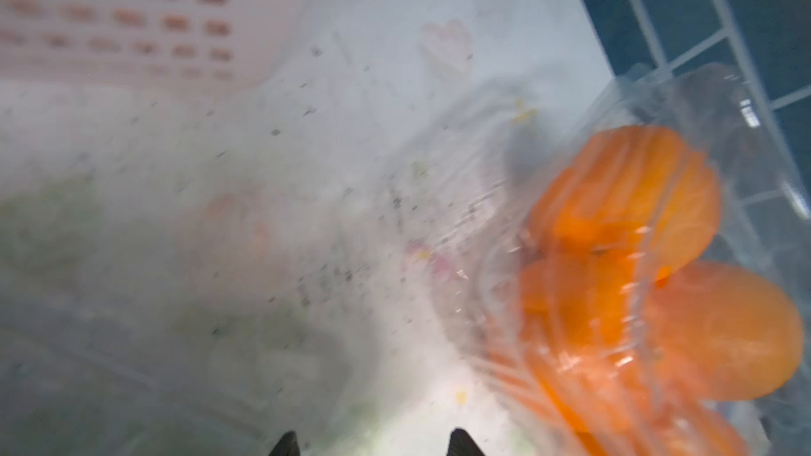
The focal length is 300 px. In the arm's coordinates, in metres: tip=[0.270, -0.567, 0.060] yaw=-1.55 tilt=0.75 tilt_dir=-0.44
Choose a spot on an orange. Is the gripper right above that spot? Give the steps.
Orange: pixel (637, 183)
Where the gripper would land: (340, 404)
Gap right in the picture ≈ 0.106 m
Gap up in the picture ≈ 0.085 m
Picture right, in the arm's axes = (cos(yaw), sin(yaw)) = (cos(-1.55), sin(-1.55)) = (0.021, -1.000)
Picture up, in the arm's axes = (-sin(yaw), cos(yaw)) = (1.000, 0.021)
Move = gap right * picture right + gap up * picture up = 0.106 * (0.021, -1.000) + 0.085 * (1.000, 0.021) = (0.087, -0.104) m
New position = tip + move = (0.270, -0.567) + (0.087, -0.104) = (0.357, -0.671) m
Distance to move = sqrt(0.087^2 + (-0.104)^2) = 0.136 m
Lined up (within 0.02 m)? 0.136 >= 0.02, so no
